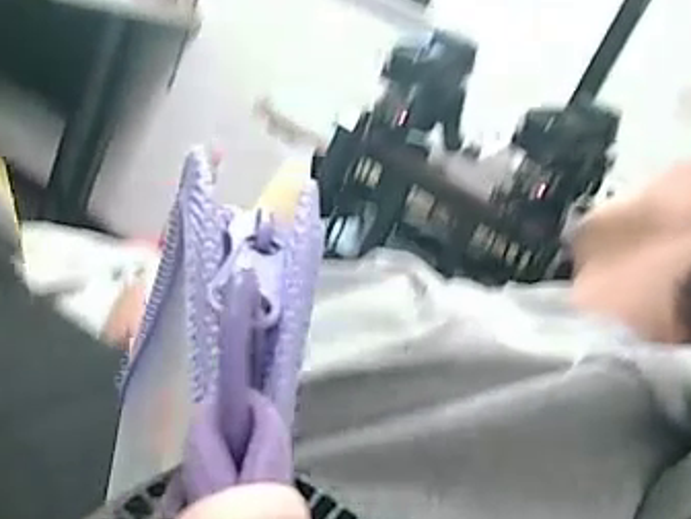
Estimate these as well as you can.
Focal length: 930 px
Camera-to-surface at (x=103, y=357) range, in feet?
1.9

please estimate depth for the surface at (x=5, y=21)
I need it in feet.
8.0

Let me know the depth of the surface at (x=237, y=38). I need it in feet.
7.2

Quick one: depth of the surface at (x=455, y=19), in feet?
6.5

Distance of the surface at (x=93, y=58) from camera < 5 ft? Return a boolean.
false

